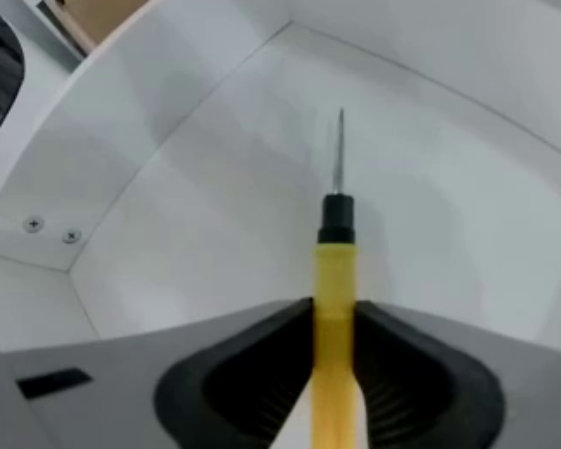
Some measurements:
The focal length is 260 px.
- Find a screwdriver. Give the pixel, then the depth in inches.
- (334, 301), 3.5 inches
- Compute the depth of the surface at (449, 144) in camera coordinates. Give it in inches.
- I'd say 4.9 inches.
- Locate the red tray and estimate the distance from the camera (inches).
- No red tray in view, so I can't say.
